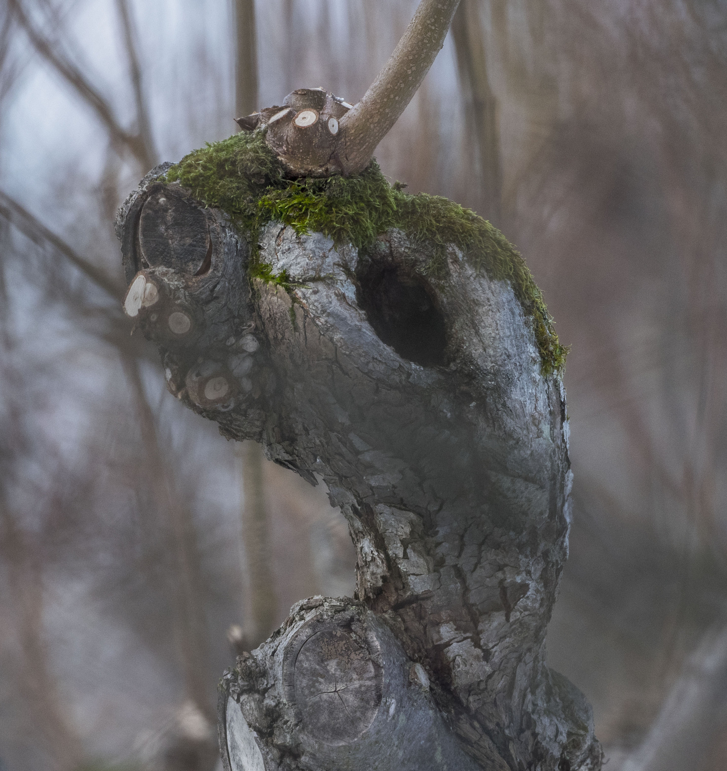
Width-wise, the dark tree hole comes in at 35 millimetres.
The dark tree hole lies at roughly 363 millimetres from the camera.
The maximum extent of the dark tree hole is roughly 63 millimetres.
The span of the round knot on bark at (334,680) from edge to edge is 48 millimetres.
